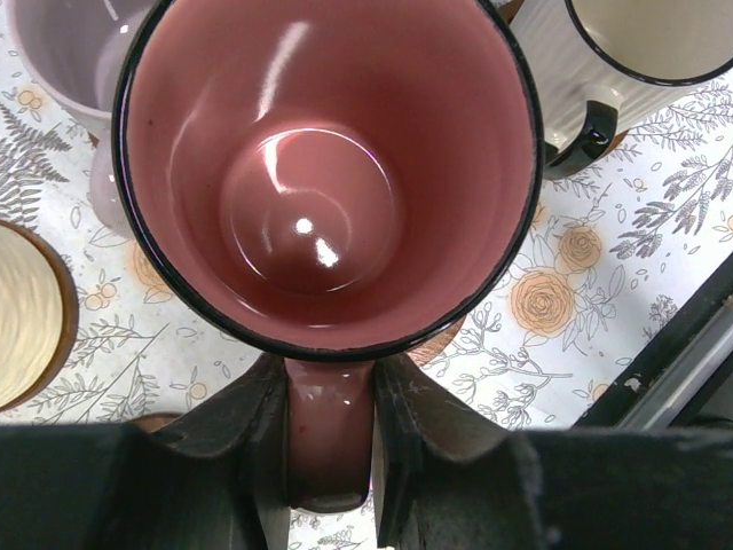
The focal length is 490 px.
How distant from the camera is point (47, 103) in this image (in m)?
0.276

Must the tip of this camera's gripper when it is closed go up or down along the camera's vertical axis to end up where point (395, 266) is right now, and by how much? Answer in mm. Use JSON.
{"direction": "up", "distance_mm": 23}

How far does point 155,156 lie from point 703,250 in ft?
1.085

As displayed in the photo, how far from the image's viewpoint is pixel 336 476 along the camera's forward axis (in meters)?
0.112

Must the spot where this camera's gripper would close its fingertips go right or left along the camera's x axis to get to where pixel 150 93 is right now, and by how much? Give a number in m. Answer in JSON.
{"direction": "left", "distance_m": 0.035}

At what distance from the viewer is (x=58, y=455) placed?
0.031 meters

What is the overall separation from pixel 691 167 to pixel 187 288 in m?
0.335

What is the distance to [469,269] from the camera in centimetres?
10.7

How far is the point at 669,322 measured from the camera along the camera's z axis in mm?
307

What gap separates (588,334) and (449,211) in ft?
0.702

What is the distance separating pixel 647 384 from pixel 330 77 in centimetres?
28.9

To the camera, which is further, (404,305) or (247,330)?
(404,305)

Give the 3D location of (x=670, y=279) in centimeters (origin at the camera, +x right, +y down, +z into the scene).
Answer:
(18.7, 0.3, 30.9)

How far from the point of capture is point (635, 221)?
0.309m

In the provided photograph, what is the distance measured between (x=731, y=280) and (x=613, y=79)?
7.49 inches

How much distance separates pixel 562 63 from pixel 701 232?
169 millimetres

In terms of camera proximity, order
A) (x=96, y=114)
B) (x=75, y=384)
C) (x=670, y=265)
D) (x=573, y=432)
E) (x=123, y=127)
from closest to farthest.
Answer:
(x=573, y=432)
(x=123, y=127)
(x=96, y=114)
(x=75, y=384)
(x=670, y=265)

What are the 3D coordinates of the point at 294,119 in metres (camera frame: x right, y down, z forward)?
(-0.020, -0.043, 0.136)

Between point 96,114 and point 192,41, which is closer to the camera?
point 192,41

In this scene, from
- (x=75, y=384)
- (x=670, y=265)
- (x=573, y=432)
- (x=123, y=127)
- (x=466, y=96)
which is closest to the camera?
(x=573, y=432)

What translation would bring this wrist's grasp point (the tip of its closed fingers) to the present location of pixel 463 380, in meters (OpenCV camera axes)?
(0.065, 0.041, 0.140)

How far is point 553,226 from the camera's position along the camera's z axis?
0.303 metres

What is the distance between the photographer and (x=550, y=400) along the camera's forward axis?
0.294 metres

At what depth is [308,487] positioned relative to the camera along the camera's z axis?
111mm

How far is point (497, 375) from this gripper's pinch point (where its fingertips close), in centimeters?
17.1

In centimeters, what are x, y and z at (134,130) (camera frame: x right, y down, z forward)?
(-4.5, -2.8, 9.3)
